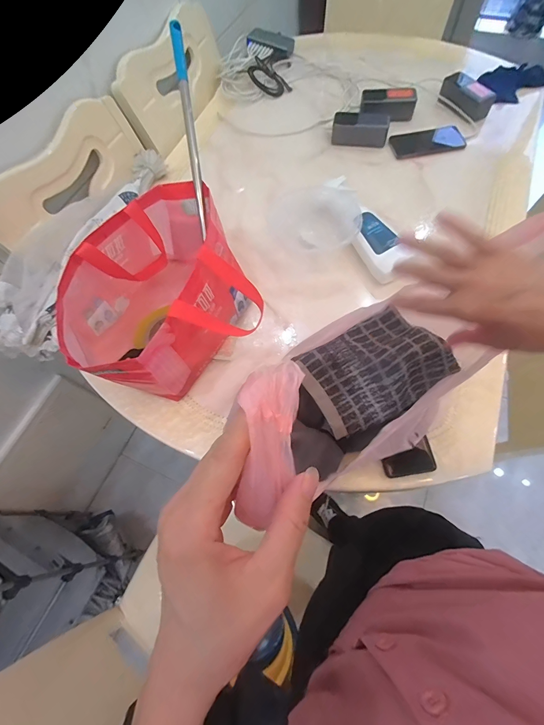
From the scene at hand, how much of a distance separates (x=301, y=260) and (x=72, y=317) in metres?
0.43

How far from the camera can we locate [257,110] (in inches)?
36.83

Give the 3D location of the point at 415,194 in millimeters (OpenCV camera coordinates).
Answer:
(322, -378, 745)

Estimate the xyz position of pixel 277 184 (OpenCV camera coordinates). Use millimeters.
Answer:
(12, -434, 809)

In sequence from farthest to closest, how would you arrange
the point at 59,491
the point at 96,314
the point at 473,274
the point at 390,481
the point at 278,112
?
the point at 59,491
the point at 278,112
the point at 96,314
the point at 390,481
the point at 473,274

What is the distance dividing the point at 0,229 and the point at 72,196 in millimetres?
167

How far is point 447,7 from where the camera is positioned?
107.8cm

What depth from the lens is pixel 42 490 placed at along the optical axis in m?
1.11

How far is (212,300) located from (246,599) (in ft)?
1.42

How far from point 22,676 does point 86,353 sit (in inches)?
20.22

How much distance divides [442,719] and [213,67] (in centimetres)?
133.4

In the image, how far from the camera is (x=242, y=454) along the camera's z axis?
15.5 centimetres

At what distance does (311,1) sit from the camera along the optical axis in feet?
5.05

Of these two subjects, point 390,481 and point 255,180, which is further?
point 255,180

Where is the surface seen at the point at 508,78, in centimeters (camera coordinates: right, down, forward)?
(62.8, -75.5, 88.2)

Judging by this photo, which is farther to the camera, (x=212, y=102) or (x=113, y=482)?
(x=113, y=482)

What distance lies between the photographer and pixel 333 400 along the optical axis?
0.45 metres

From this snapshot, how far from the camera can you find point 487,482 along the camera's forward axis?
48.18 inches

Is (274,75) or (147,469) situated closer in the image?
(274,75)

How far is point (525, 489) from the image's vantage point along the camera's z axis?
49.88 inches

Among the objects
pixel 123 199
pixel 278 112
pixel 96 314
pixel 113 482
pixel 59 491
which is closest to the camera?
pixel 96 314

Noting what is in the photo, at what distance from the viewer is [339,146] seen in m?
0.84

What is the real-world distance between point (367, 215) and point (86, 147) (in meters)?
0.63
